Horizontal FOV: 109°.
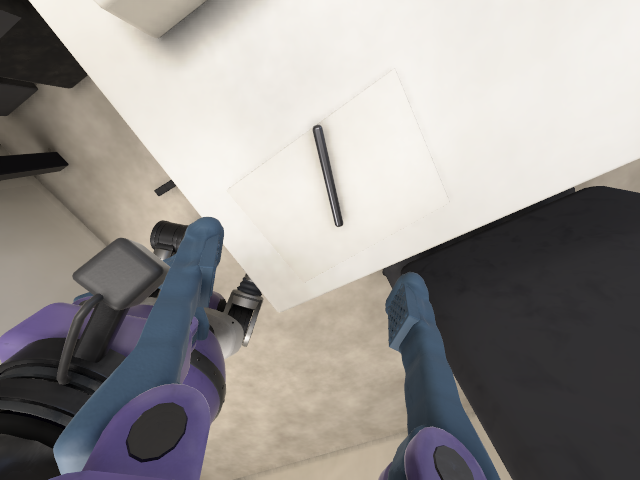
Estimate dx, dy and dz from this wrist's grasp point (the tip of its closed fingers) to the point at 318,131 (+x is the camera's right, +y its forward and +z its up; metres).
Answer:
(0.003, 0.187, 0.168)

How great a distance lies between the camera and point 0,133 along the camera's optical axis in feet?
3.391

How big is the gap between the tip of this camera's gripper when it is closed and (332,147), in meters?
0.262

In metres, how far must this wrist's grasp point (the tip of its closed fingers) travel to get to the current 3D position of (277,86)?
0.293

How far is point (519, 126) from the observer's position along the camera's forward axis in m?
0.339

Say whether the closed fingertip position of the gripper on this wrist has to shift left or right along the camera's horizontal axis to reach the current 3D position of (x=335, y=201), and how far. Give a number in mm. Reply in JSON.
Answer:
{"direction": "right", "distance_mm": 30}

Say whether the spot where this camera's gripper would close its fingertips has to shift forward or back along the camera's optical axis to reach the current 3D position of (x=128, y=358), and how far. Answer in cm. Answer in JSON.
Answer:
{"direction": "back", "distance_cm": 8.0}

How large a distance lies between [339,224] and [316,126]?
0.496ft

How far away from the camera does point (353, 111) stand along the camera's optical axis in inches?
12.80

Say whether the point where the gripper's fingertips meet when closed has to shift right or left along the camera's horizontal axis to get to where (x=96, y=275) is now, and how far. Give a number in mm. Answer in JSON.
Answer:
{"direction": "left", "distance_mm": 87}

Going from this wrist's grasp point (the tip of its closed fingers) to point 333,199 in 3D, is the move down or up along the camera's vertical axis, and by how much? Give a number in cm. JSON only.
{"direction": "up", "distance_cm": 8.0}

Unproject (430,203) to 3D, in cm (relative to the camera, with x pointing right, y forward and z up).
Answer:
(18.5, 38.5, 6.1)

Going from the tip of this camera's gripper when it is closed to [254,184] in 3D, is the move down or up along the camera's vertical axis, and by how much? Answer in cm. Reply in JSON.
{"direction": "up", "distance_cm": 10.4}

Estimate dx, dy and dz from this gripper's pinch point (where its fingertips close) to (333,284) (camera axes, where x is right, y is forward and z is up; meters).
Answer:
(0.032, 0.322, -0.073)

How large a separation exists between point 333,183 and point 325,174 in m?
0.019

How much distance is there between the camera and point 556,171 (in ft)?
1.207

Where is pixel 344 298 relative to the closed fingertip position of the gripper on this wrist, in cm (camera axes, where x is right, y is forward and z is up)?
(16.1, 132.9, -35.8)

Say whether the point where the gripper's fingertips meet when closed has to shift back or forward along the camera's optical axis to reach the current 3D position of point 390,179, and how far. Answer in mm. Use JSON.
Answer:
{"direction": "forward", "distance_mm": 232}

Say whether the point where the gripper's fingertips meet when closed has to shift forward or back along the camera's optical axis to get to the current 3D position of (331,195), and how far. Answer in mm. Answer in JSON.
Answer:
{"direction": "forward", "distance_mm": 227}
